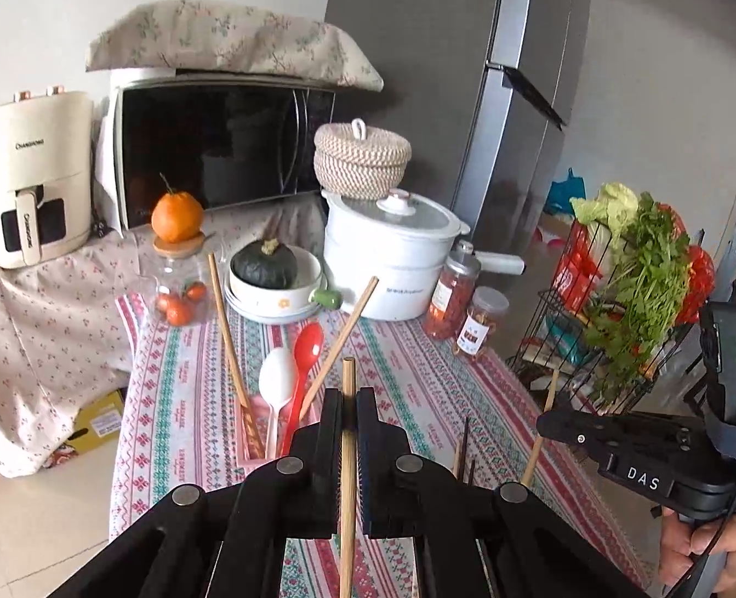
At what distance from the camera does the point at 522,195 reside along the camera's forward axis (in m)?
0.996

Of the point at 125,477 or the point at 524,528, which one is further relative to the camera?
the point at 125,477

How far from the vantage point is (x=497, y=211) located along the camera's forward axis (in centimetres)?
83.9

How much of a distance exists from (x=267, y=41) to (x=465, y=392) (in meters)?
0.685

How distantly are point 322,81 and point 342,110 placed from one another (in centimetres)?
30.0

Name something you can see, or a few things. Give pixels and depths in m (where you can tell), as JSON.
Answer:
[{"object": "red spoon", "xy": [308, 348], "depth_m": 0.307}, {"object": "white spoon", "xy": [275, 376], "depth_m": 0.292}, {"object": "pink perforated holder", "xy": [253, 444]}, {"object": "patterned tablecloth", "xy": [442, 381], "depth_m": 0.500}, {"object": "light wooden chopstick", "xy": [346, 545], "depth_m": 0.109}]

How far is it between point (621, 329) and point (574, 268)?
22.0 centimetres

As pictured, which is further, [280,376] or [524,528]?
[280,376]

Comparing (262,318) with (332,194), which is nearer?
(262,318)

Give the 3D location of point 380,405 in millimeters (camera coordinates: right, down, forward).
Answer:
(18, 144, 442)

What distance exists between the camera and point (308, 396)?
0.290 metres

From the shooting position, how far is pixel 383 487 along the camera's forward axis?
72mm

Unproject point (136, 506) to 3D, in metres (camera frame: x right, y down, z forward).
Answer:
(-0.236, 0.213, 0.235)

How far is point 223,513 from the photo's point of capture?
0.062 meters

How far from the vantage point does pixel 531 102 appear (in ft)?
2.310

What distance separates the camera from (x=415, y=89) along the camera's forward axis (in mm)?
714

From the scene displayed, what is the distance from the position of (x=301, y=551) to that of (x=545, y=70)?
3.667ft

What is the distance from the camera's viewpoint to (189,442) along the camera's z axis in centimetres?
32.2
